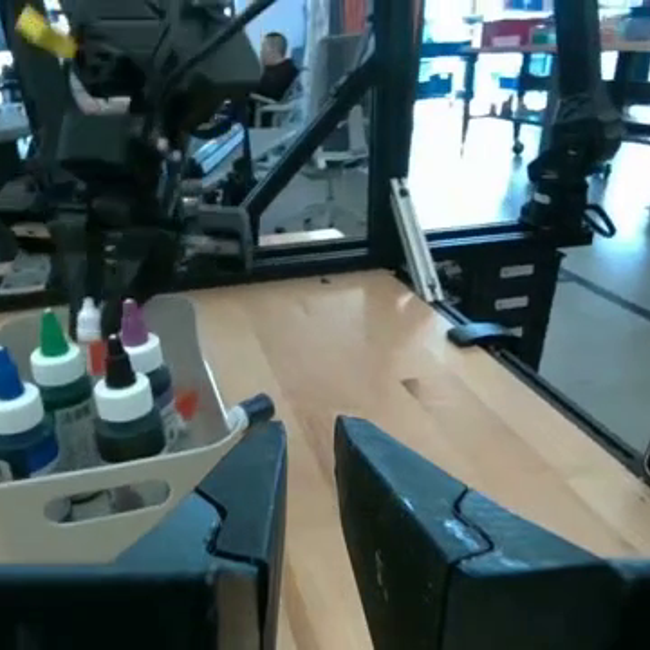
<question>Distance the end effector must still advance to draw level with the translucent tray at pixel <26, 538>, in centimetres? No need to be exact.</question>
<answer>12 centimetres</answer>
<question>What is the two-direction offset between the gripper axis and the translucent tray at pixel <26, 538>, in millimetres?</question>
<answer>Left by 113 millimetres, then down by 125 millimetres</answer>
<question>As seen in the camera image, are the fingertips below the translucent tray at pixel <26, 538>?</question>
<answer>No</answer>
